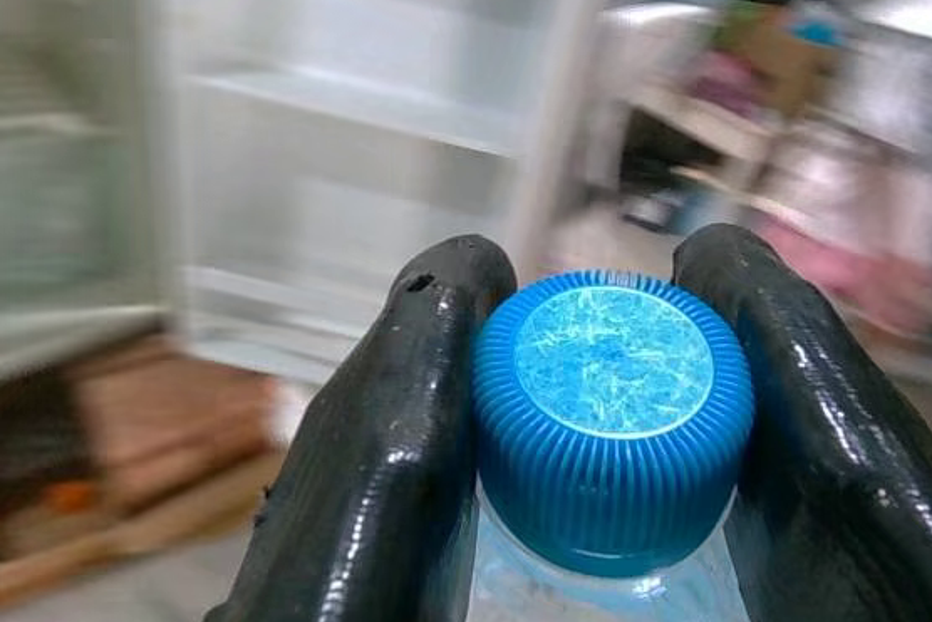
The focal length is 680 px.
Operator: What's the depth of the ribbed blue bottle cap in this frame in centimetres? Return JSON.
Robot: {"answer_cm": 6.7}
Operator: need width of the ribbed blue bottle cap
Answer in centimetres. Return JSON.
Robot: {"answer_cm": 2.7}
